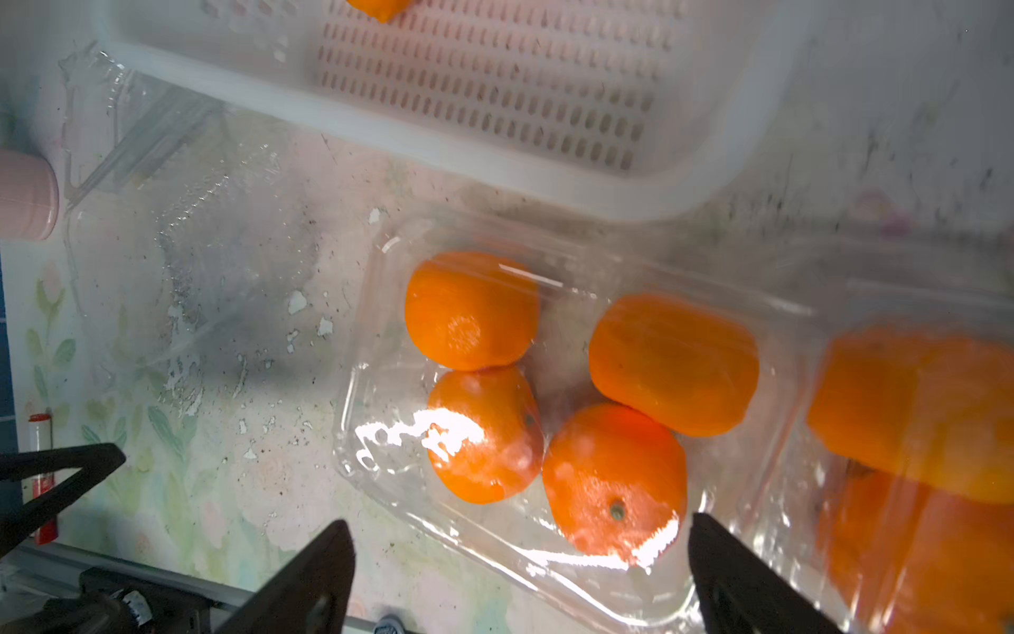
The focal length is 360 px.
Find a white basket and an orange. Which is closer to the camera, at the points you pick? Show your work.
White basket: at (603, 106), depth ≈ 22.3 cm
Orange: at (674, 362), depth ≈ 16.1 cm
Depths: 16.1 < 22.3
Closer to the camera: orange
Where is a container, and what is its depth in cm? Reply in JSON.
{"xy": [618, 595], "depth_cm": 22.8}
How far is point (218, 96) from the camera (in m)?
0.179
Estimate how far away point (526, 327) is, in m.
0.196
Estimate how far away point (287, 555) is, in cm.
31.9
